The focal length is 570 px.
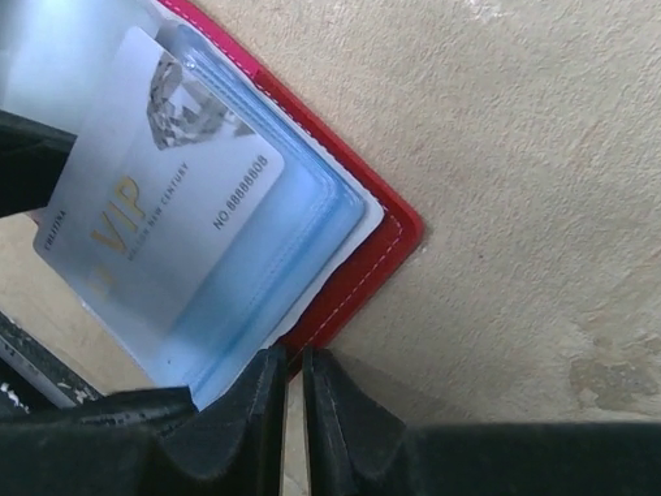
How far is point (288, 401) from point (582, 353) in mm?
81

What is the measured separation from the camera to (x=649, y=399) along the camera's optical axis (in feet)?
0.381

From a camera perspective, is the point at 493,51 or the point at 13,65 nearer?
the point at 493,51

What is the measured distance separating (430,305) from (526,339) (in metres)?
0.023

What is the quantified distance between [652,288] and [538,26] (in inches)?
2.17

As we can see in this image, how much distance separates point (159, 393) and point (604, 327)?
0.097 metres

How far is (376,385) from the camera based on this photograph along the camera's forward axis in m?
0.149

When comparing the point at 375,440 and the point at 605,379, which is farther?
the point at 605,379

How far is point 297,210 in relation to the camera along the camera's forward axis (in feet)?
0.452

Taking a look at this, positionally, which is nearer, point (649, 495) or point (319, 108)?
point (649, 495)

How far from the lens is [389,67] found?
12.7cm

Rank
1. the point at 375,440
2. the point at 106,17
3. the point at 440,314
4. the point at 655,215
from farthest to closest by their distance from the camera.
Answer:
1. the point at 106,17
2. the point at 440,314
3. the point at 655,215
4. the point at 375,440

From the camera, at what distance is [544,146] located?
115mm

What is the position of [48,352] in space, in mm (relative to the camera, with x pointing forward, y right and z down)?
(227, -116, 43)

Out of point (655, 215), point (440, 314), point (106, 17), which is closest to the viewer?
point (655, 215)

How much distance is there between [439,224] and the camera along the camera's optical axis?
0.130 meters

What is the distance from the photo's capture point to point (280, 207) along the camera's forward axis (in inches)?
5.49

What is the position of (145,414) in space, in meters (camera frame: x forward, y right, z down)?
(0.122, -0.041, 0.036)

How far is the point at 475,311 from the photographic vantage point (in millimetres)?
130

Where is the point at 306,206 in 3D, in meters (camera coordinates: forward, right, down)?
(0.136, -0.006, -0.010)

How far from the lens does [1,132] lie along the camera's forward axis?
0.147m

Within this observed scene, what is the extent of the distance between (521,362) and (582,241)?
0.030m

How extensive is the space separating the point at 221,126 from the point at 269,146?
1.4 centimetres
